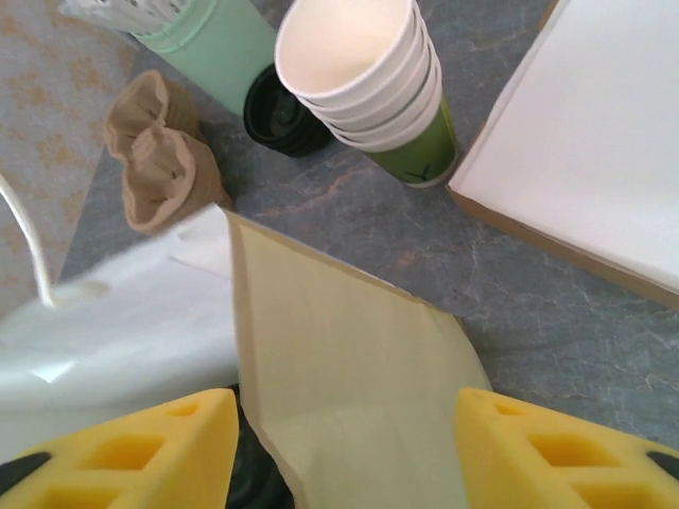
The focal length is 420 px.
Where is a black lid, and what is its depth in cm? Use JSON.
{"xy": [279, 122], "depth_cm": 42.9}
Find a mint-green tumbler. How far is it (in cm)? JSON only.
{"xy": [220, 41], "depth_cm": 39.4}
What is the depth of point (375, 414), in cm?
13.4
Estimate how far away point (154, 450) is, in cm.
7.0
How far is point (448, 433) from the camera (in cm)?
17.7
